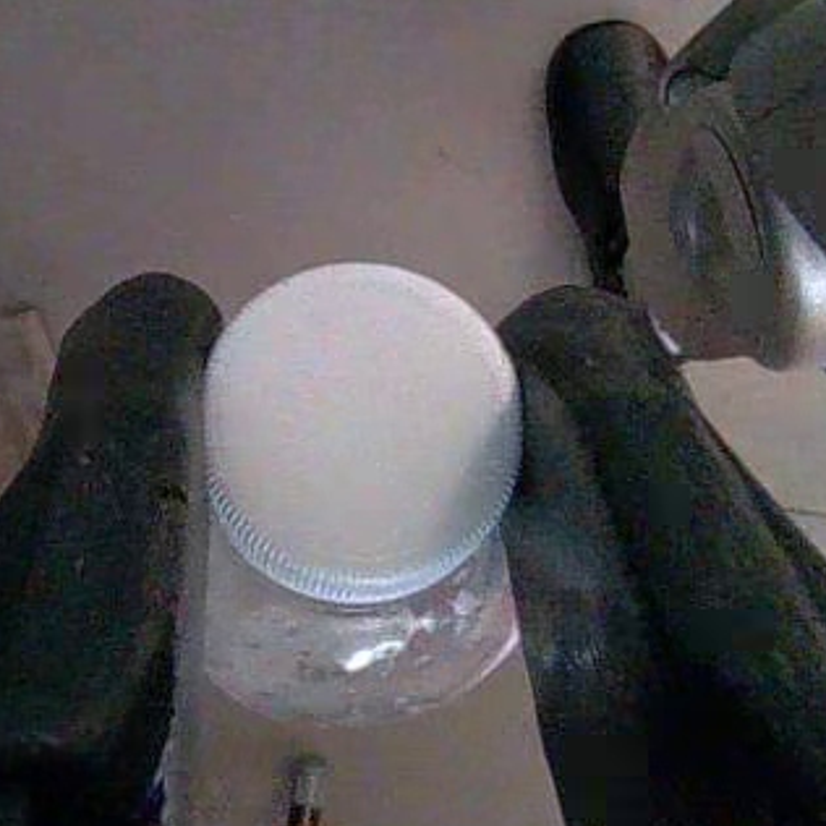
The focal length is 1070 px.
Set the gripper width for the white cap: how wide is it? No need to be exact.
Around 26 mm across.

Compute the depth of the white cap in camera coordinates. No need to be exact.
I'd estimate 89 mm.

